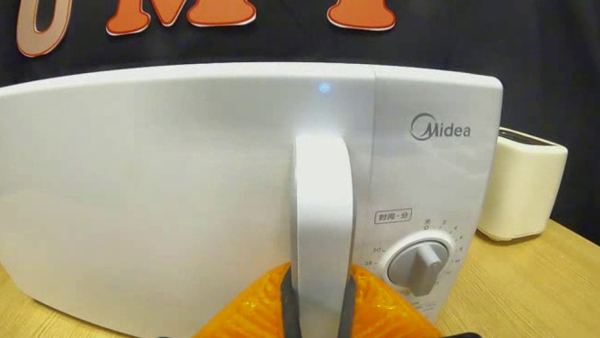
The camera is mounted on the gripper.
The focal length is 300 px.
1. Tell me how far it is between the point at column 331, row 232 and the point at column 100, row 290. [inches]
about 7.2 inches
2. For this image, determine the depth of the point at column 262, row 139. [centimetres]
about 12.1 centimetres
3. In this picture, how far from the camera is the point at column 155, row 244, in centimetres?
about 14.2 centimetres
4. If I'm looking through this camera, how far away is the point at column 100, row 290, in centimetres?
about 15.9 centimetres
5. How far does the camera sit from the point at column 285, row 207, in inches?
about 5.2 inches
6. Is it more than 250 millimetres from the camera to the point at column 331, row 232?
no
